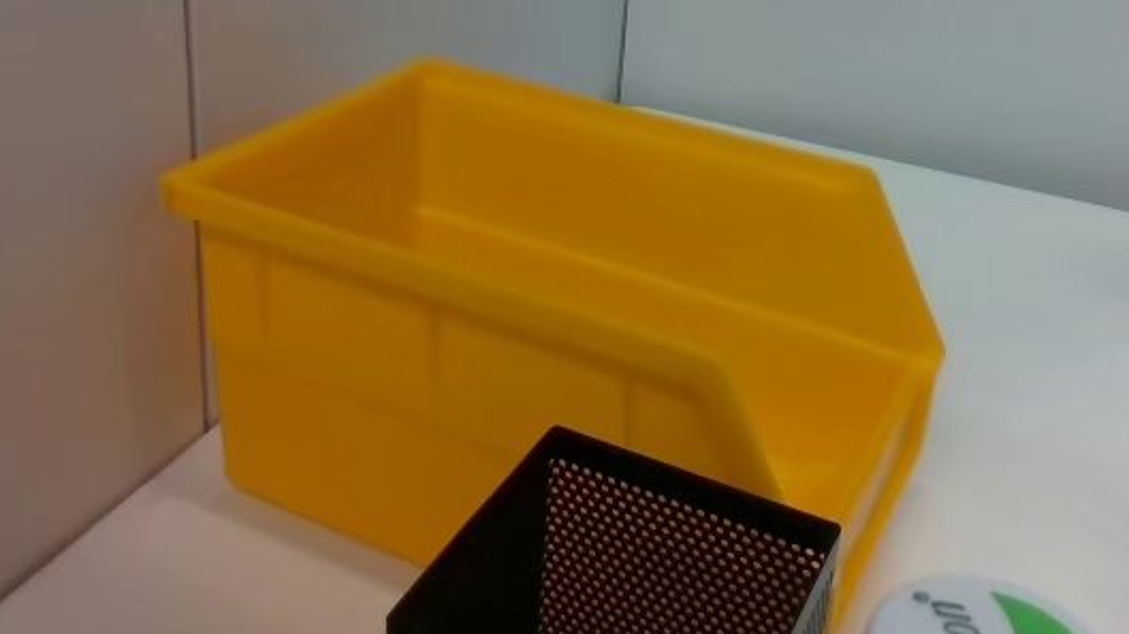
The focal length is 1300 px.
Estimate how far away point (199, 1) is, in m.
0.417
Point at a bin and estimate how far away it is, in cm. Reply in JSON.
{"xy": [698, 353], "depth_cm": 32.2}
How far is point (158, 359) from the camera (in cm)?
43.8
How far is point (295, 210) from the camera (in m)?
0.436
